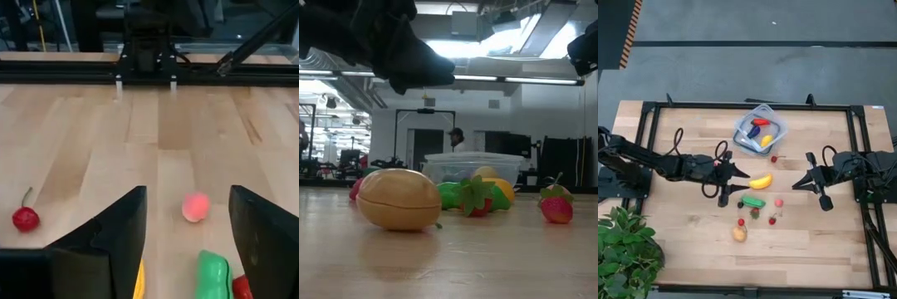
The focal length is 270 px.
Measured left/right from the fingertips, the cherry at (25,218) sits 15.3cm to the left.
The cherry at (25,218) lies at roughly 27.4cm from the camera.
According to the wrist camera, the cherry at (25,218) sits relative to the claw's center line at 10.1cm down.
